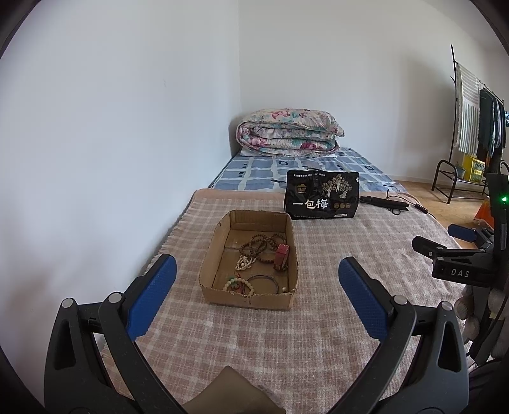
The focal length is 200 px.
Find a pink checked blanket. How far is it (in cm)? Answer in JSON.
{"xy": [318, 318], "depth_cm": 29.7}
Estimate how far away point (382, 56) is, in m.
1.226
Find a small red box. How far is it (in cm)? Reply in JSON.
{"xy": [282, 256], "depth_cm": 38.1}
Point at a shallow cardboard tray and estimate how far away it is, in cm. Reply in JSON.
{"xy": [248, 298], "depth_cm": 29.3}
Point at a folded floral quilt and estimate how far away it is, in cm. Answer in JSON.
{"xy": [288, 132], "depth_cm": 125.5}
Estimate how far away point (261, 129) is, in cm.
124.0
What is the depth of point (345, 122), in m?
1.593
